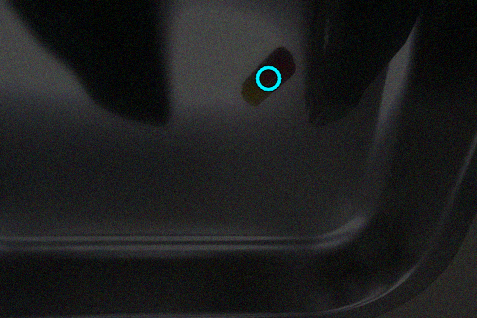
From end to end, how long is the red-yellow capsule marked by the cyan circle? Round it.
2 cm.

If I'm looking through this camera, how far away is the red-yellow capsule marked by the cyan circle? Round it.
9 cm.

